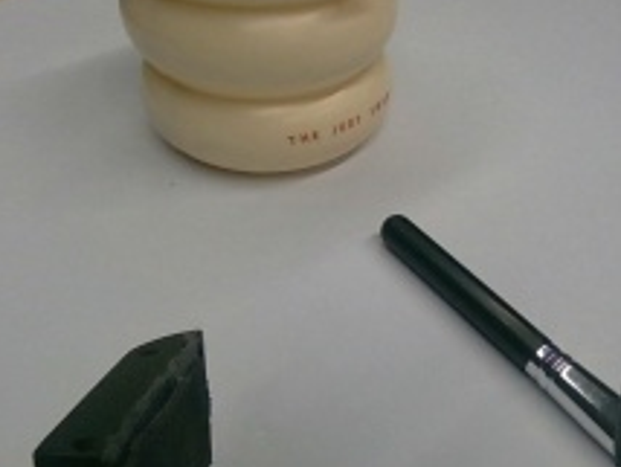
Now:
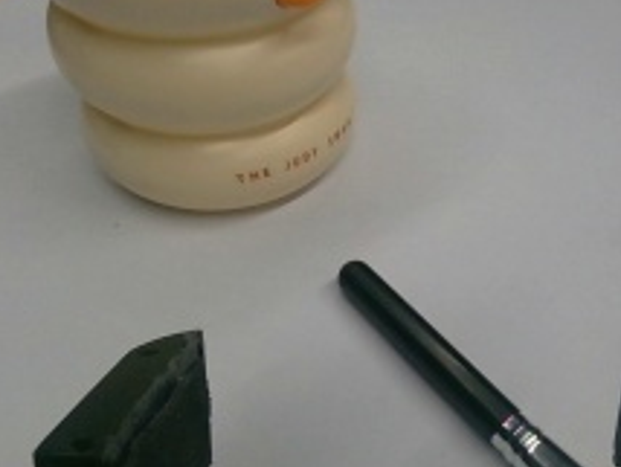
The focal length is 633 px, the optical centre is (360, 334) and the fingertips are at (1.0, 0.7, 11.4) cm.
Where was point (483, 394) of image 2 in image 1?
[517, 326]
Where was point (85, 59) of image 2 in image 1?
[153, 22]
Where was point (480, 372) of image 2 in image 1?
[512, 308]
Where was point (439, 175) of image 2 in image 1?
[470, 148]
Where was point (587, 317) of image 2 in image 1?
[608, 271]
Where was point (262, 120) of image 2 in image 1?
[311, 86]
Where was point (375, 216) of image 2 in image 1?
[413, 181]
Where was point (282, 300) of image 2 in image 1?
[325, 256]
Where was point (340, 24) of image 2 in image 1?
[387, 4]
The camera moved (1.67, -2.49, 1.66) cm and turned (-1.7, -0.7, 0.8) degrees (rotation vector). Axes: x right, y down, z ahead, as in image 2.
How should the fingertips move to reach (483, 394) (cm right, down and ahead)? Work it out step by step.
In image 1: (517, 326)
Lens distortion: small
Without the rotation = (517, 326) rotated by (1.7, 0.7, -0.8) degrees = (525, 305)
Parallax in y = 305 − 394 = -89 px
Pixels from centre = 305 − 334 = -29 px
Depth = (focal length × move down − pixels from centre × move ahead) ÷ parallax = (633 × (-2.49) − (-29) × 1.66) ÷ (-89) = (-1576.17 − (-48.14)) ÷ (-89) = -1528.03 ÷ (-89) = 17.2 cm
Right of the camera = (x − centre x) × depth ÷ focal length = (483 − 360) × 17.2 ÷ 633 = 3.3 cm
Down from the camera = (y − centre y) × depth ÷ focal length = (394 − 334) × 17.2 ÷ 633 = 1.6 cm
From the fingertips = (right, down, depth) − fingertips = (3.3, 1.6, 17.2) − (1.0, 0.7, 11.4) = (2.3, 0.9, 5.8) cm
Would the fingertips close on that exact spot? no
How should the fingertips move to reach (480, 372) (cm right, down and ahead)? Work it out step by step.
In image 1: (512, 308)
Lens distortion: small
Without the rotation = (512, 308) rotated by (1.7, 0.7, -0.8) degrees = (520, 287)
Parallax in y = 287 − 372 = -85 px
Pixels from centre = 287 − 334 = -47 px
Depth = (focal length × move down − pixels from centre × move ahead) ÷ parallax = (633 × (-2.49) − (-47) × 1.66) ÷ (-85) = (-1576.17 − (-78.02)) ÷ (-85) = -1498.15 ÷ (-85) = 17.6 cm
Right of the camera = (x − centre x) × depth ÷ focal length = (480 − 360) × 17.6 ÷ 633 = 3.3 cm
Down from the camera = (y − centre y) × depth ÷ focal length = (372 − 334) × 17.6 ÷ 633 = 1.1 cm
From the fingertips = (right, down, depth) − fingertips = (3.3, 1.1, 17.6) − (1.0, 0.7, 11.4) = (2.3, 0.4, 6.2) cm
Would the fingertips close on that exact spot? no
